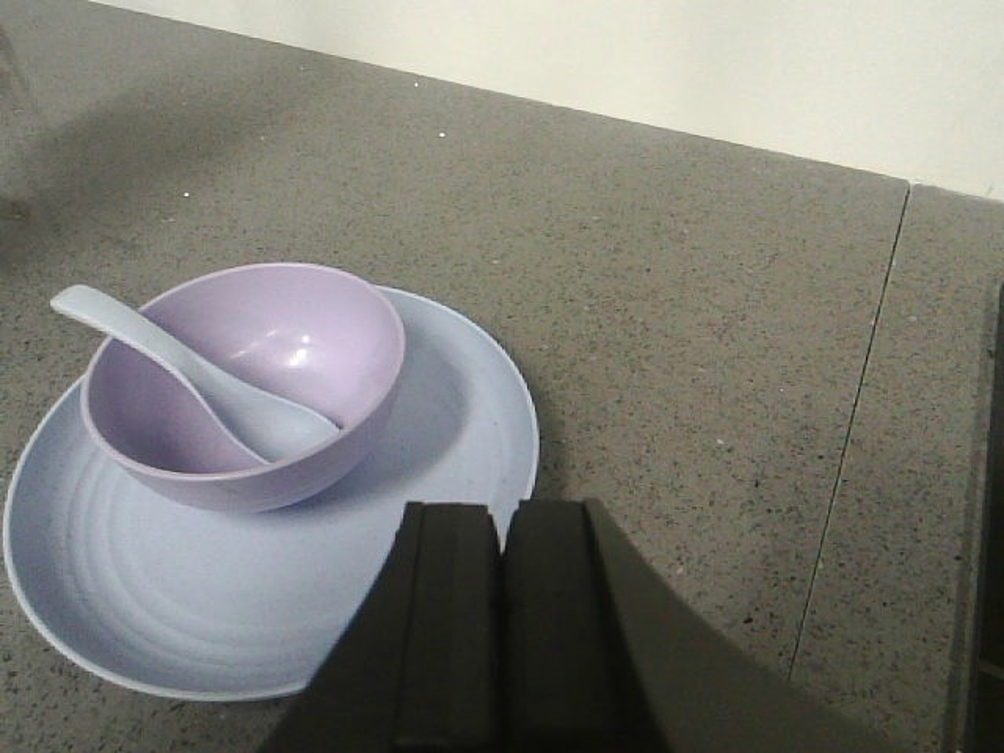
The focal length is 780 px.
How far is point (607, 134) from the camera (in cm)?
61.7
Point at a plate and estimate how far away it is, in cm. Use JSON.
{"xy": [173, 600], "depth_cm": 31.4}
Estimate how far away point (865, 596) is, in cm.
32.6
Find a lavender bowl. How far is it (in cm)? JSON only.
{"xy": [305, 330], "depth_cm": 39.4}
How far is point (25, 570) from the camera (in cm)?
30.4
